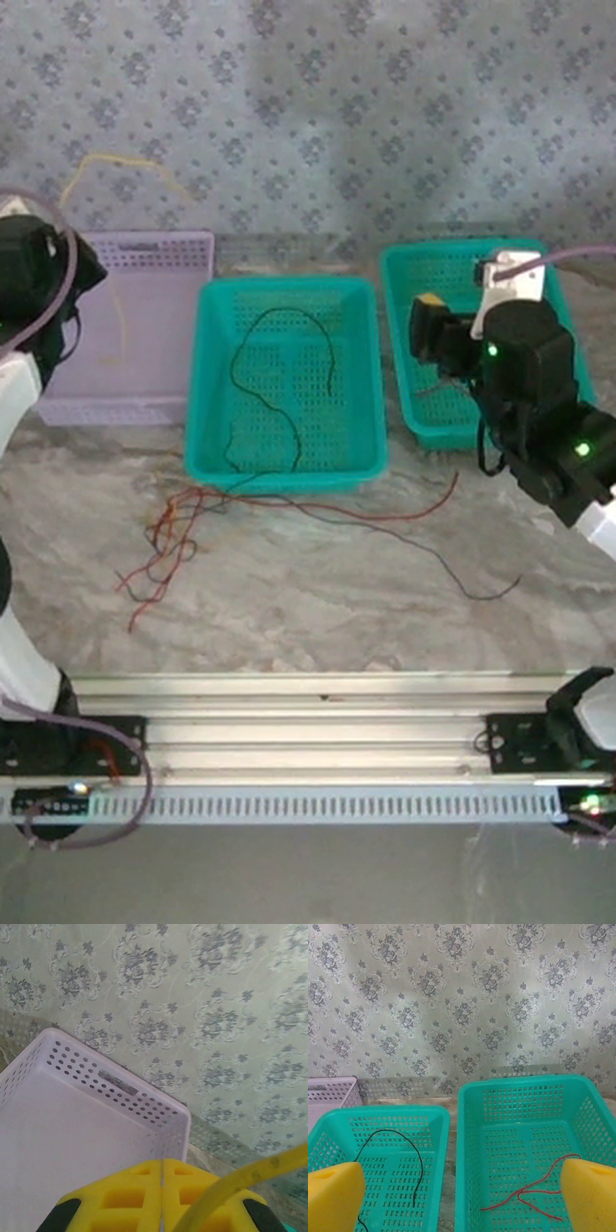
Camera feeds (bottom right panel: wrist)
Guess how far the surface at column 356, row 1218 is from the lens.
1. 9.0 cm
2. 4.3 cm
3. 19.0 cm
1.
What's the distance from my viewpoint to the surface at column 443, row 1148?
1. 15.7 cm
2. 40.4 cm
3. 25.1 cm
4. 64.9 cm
2.
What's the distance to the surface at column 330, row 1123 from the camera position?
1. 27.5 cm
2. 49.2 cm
2.
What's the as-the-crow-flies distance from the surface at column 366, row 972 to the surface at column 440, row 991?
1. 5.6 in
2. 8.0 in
1.
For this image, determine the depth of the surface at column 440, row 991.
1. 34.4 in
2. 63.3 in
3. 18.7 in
3.
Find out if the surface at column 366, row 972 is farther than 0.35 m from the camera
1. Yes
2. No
1.
